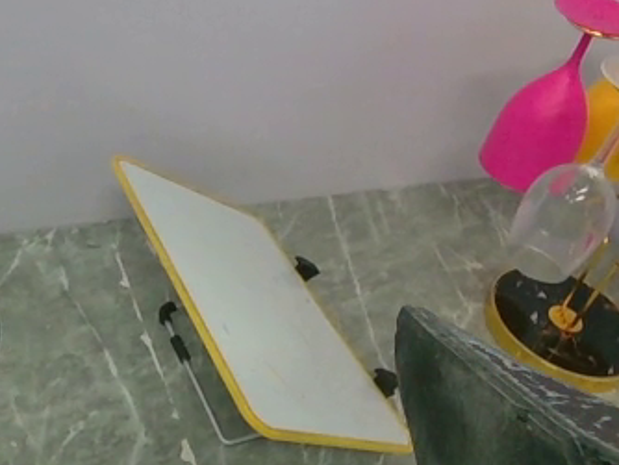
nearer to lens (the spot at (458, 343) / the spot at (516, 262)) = spot at (458, 343)
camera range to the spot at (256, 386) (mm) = 486
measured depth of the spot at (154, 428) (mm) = 584
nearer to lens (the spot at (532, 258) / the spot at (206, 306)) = spot at (206, 306)
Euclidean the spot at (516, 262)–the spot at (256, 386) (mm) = 284
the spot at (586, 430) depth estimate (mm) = 93
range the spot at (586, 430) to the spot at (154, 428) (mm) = 535
